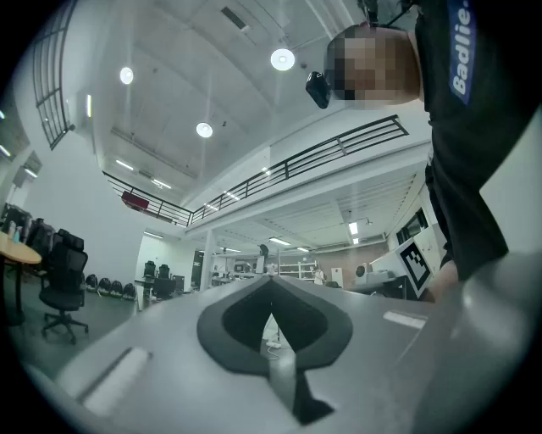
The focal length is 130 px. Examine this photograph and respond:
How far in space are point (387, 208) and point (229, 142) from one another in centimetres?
597.6

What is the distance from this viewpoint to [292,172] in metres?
2.807

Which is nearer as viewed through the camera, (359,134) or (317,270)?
(359,134)

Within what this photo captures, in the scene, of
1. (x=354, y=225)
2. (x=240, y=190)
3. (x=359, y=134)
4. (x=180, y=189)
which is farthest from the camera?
(x=180, y=189)

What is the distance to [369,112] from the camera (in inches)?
87.02

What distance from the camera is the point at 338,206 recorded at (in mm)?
2583

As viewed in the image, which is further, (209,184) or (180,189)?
(180,189)

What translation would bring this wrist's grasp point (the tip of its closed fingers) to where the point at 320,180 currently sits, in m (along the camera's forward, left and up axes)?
(1.914, -0.846, 0.625)

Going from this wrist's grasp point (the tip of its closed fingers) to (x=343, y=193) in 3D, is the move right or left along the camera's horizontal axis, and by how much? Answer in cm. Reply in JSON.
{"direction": "right", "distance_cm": 120.0}

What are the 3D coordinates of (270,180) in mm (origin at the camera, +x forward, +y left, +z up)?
(3120, -21, 827)

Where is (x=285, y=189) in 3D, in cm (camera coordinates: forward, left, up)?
(235.4, -30.2, 46.2)

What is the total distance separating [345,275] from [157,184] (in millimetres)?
11909

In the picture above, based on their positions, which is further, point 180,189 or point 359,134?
point 180,189

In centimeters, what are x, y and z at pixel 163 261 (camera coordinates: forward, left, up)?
(478.1, 497.8, -223.9)

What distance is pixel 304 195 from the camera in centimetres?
213.3

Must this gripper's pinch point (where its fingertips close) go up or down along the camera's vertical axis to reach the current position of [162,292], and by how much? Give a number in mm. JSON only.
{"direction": "down", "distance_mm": 1008}

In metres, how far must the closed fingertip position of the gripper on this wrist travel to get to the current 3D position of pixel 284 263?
7.890

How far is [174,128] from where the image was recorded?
147.93 inches

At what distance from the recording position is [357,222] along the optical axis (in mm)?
2972

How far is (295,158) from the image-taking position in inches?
114.60

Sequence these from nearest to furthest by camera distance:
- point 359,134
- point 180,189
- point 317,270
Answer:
point 359,134, point 317,270, point 180,189

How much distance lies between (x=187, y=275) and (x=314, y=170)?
7202 mm

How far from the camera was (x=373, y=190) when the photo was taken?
2212 millimetres

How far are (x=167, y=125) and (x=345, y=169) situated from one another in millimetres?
6125

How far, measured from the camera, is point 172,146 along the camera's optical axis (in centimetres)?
446.0

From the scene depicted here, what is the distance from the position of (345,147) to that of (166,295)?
3.866 meters

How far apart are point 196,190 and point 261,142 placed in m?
4.615
